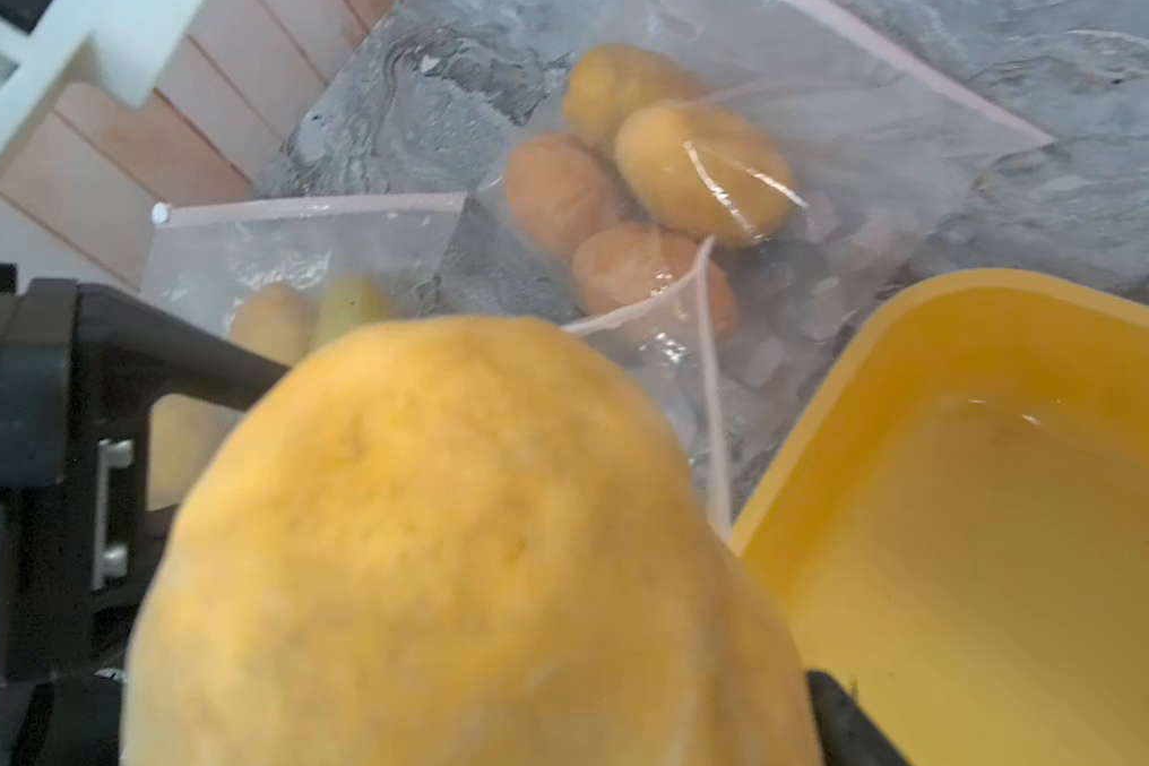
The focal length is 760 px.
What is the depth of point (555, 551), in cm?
6.5
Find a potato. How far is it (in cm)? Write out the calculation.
Pixel: (701, 166)
Opposite edges: (617, 139), (797, 202)
Span in the image = sqrt((797 - 617)**2 + (202 - 139)**2) = 191 px
Real span ~ 9.5 cm
Distance from the camera = focal length * real span / span in the image = 760 * 9.5 / 191 = 37.8 cm
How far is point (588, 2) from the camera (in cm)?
60.5
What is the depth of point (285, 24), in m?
0.730
